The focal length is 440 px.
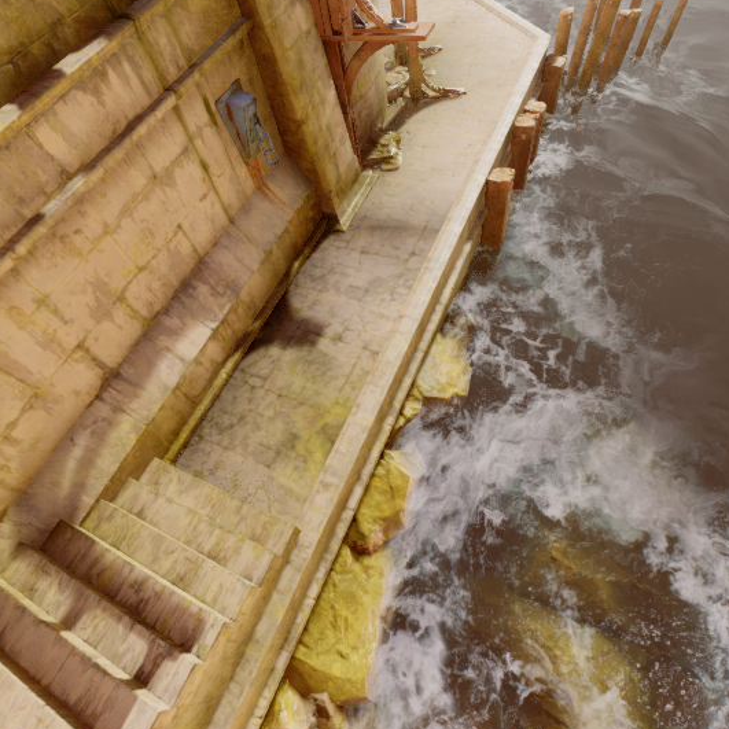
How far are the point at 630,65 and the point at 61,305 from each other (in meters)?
14.8

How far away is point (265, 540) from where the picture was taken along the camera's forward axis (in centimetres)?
489

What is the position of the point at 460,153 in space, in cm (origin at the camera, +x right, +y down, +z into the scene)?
(178, -397, 851)

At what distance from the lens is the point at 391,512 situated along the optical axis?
6324 millimetres

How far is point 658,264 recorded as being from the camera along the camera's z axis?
31.1 feet

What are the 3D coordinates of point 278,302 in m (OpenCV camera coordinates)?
(-1.45, -1.01, 7.20)

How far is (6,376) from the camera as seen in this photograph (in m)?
4.10

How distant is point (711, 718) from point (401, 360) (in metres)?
5.66

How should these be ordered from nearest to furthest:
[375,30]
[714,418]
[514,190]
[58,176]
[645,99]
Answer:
[58,176] < [375,30] < [714,418] < [514,190] < [645,99]

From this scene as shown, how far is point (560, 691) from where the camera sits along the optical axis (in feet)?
17.7

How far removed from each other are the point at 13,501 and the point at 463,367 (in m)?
6.63

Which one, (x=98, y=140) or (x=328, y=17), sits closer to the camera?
(x=98, y=140)

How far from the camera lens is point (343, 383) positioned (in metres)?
6.20

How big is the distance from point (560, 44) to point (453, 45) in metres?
2.40

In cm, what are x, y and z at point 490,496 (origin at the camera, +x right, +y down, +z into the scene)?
(210, 223, 747)

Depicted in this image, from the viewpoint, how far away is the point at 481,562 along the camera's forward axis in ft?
22.1

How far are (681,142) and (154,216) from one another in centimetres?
1242

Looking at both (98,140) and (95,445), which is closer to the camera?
(98,140)

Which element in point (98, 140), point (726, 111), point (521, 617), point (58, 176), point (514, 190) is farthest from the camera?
point (726, 111)

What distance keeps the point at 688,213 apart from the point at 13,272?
40.1 feet

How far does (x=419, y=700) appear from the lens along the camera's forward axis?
5.78 meters

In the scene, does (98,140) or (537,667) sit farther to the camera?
(537,667)

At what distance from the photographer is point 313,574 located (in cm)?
549
